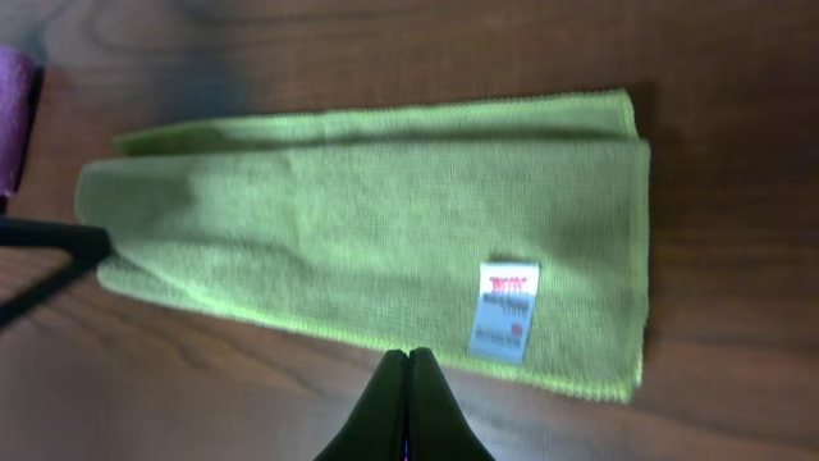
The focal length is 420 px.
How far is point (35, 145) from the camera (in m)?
0.354
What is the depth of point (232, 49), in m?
0.264
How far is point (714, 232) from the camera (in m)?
0.148
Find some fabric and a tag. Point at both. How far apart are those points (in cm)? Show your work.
Fabric: at (314, 224), depth ≈ 19.5 cm
Tag: at (509, 279), depth ≈ 15.3 cm
Difference across the image ≈ 8.4 cm
Depth difference = 19.5 − 15.3 = 4.2 cm
Straight-line distance = √(difference across the image² + depth difference²) = √(8.4² + 4.2²) = 9.4 cm
